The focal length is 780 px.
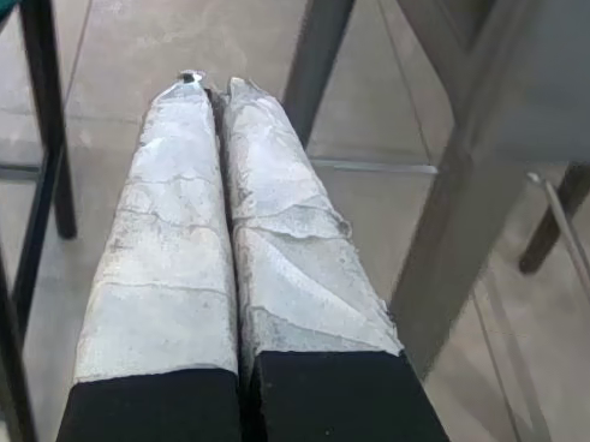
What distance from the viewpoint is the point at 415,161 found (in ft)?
4.264

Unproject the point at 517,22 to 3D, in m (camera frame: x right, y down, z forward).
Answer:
(0.108, -0.100, 0.407)

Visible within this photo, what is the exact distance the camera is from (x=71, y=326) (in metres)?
0.958

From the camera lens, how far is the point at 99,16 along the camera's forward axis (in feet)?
4.697

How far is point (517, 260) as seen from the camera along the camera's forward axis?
117.3 centimetres

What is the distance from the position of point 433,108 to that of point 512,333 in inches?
18.99

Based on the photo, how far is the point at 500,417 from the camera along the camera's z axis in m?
0.985

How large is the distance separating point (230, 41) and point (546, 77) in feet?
3.578

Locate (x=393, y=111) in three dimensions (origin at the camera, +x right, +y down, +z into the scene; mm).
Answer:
(162, -191, 1386)

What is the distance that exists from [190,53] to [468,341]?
70.0 centimetres

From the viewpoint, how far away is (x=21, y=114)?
1.192 m

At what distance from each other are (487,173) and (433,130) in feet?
2.996

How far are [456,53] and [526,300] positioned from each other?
707 mm

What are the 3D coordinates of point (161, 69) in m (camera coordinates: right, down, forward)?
(-0.238, -0.269, 1.351)

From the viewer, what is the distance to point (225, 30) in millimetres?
1474

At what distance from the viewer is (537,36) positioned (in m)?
0.405

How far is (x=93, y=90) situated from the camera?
1.268 m

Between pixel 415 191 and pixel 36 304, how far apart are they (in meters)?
0.603
